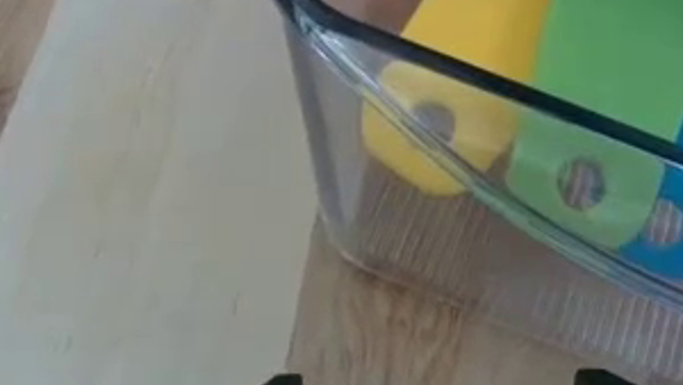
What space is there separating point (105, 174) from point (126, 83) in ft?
0.10

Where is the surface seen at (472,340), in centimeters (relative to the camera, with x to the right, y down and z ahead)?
(3.4, 3.8, 18.5)

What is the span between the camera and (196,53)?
22.2cm

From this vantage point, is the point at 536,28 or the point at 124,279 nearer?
the point at 536,28

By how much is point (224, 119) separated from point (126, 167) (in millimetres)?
30

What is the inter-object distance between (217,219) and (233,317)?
0.091 ft

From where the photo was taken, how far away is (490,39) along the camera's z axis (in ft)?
0.47

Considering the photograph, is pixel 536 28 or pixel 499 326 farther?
pixel 499 326

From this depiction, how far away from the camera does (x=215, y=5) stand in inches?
9.08

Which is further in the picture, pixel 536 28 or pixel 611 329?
pixel 611 329

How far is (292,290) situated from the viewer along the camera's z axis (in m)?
0.19

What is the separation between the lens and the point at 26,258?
189 mm

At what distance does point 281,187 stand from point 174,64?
5.0 cm

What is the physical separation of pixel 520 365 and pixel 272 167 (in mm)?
85

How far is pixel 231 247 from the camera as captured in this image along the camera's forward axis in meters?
0.19

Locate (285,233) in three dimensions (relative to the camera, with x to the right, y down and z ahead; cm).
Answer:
(-1.5, 1.1, 19.7)

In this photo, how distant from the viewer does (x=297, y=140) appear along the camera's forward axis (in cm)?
21.0

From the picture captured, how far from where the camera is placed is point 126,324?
0.597ft

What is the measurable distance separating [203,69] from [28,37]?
0.05 m

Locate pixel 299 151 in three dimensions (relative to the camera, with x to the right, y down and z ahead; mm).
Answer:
(-11, -11, 208)

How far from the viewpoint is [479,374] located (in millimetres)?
182
